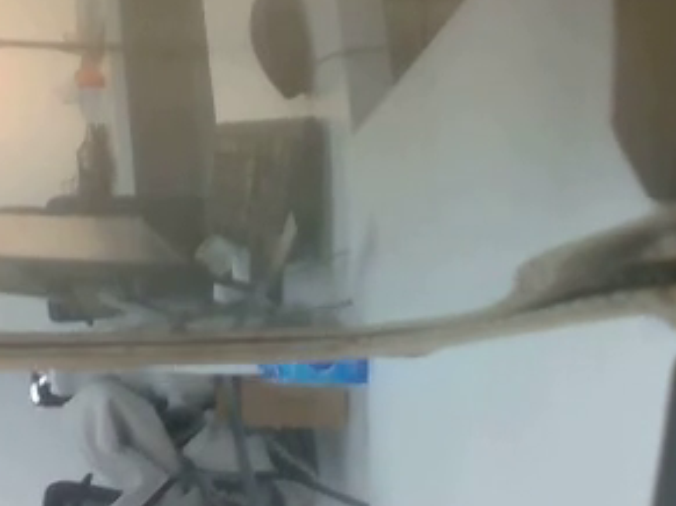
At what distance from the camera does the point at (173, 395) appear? Around 114 centimetres
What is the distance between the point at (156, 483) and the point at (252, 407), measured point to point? Around 14 centimetres
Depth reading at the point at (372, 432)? Around 93 centimetres
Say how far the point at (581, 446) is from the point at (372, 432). Around 35 centimetres
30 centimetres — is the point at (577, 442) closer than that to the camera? No
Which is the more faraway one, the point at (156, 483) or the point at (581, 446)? The point at (156, 483)
